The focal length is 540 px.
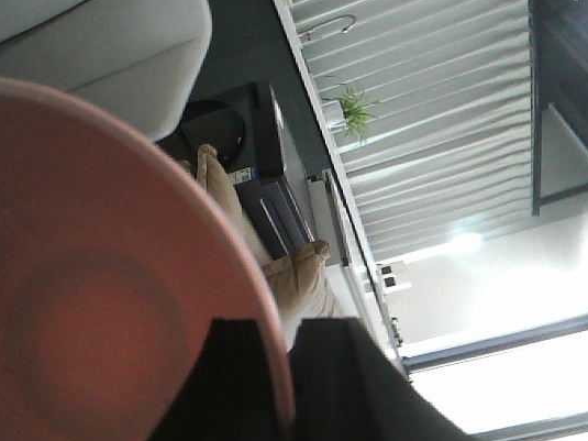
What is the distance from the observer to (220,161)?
1839 millimetres

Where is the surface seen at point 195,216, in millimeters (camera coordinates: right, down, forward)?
(-24, -1, 129)

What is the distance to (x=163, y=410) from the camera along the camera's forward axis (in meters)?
0.15

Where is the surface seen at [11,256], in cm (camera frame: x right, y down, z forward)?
(-7.8, 1.0, 14.9)

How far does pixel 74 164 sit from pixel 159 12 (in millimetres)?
932

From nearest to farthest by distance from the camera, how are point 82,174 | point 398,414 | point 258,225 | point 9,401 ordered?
point 398,414, point 82,174, point 9,401, point 258,225

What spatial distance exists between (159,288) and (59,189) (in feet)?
0.12

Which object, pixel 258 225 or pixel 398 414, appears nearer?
pixel 398 414

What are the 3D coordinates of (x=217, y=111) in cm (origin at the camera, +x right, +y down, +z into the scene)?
(-28.8, -40.8, 201.3)

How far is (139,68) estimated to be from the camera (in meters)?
0.98

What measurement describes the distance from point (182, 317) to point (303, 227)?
180.4cm

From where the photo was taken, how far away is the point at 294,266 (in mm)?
1692

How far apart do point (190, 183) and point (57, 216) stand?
0.07 metres

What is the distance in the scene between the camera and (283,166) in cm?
182.0

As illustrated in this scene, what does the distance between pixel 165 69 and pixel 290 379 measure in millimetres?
980

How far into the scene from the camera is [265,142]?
1.91 metres

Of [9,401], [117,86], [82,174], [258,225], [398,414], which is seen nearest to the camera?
[398,414]

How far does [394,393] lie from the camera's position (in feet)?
0.27

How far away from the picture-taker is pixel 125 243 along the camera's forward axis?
147 mm

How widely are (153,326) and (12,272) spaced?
42 mm

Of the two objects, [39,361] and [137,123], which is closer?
[39,361]

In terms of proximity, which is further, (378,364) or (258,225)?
(258,225)

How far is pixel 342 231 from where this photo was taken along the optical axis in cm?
226.7
